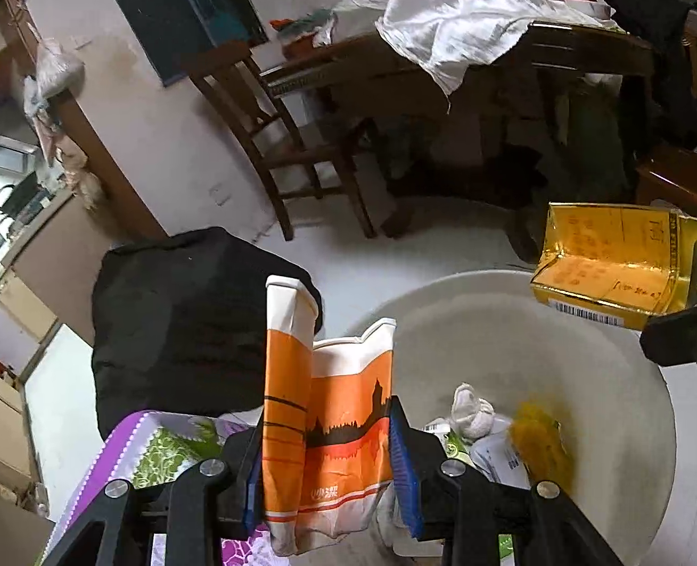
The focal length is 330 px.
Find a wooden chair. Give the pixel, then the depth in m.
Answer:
(281, 140), 1.316 m

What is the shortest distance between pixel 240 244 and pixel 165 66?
34.95 inches

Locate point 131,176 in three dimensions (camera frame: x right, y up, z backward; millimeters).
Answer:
(-810, 431, -994)

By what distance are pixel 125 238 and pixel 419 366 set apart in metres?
1.486

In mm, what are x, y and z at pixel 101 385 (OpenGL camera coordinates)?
(-915, -356, -911)

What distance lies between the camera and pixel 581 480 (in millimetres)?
202

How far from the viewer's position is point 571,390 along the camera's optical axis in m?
0.218

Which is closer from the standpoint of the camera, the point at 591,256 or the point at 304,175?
the point at 591,256

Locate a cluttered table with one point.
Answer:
(578,48)

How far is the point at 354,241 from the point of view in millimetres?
1296

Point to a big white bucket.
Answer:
(622, 438)

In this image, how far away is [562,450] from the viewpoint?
0.236 m

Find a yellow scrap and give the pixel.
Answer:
(542, 438)

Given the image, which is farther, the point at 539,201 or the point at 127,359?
the point at 539,201

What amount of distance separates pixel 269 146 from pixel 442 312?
152.4cm

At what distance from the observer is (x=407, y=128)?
3.643ft

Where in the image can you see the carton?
(616, 273)

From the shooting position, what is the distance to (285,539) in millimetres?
69

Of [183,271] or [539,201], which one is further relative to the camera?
[539,201]

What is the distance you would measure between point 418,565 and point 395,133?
1.343 meters

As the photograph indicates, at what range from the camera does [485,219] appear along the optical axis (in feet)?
3.745

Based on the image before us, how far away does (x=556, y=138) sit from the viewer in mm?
1109
